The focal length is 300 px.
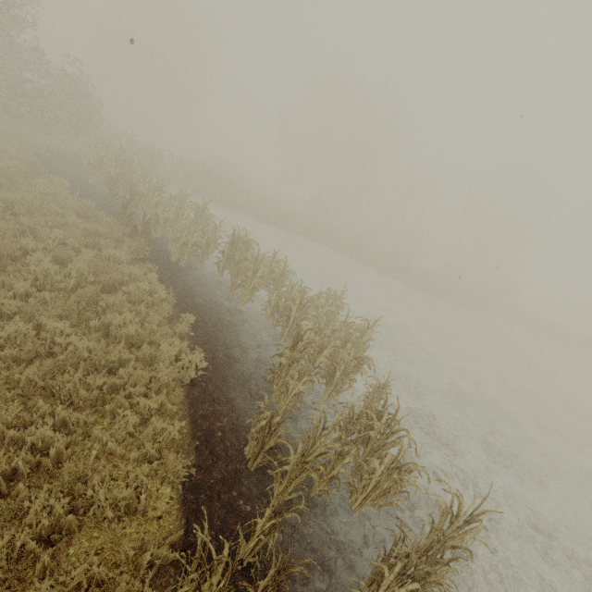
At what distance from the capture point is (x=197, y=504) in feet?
14.4

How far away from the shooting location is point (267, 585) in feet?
11.0

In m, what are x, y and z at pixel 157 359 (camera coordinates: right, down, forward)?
(-2.90, 1.33, 6.20)

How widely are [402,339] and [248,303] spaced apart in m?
8.14

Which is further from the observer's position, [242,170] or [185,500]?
[242,170]

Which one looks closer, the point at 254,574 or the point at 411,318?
the point at 254,574

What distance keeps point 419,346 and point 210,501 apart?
41.1 ft

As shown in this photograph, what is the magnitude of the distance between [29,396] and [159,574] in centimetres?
335

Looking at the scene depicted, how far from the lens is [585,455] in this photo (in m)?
12.1

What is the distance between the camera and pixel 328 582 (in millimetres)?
4285

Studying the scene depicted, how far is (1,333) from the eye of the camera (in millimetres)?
5004

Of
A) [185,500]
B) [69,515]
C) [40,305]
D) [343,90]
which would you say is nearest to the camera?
[69,515]

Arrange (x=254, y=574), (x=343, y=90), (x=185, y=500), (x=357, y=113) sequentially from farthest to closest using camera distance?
(x=357, y=113) > (x=343, y=90) > (x=185, y=500) > (x=254, y=574)

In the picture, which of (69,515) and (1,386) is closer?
(69,515)

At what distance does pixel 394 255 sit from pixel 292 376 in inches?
903

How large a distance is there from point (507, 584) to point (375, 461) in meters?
3.81
